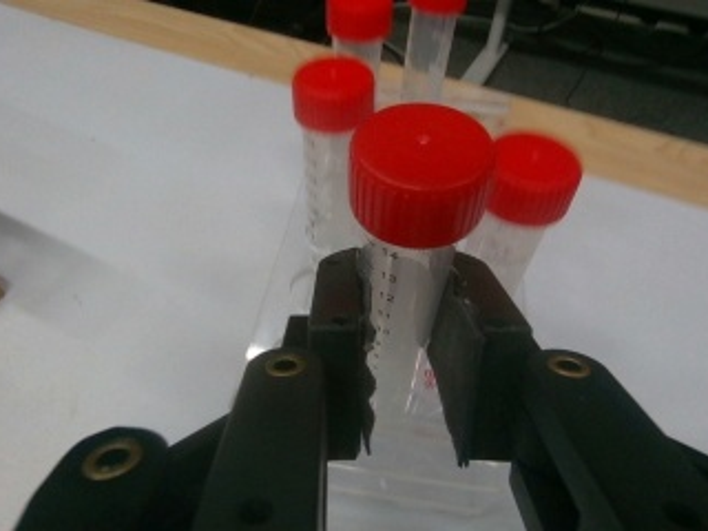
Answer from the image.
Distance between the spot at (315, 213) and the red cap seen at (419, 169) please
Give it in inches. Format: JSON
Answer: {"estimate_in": 3.5}
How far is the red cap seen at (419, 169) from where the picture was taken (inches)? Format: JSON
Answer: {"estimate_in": 2.1}
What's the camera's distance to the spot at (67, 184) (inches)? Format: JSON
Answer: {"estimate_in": 10.9}
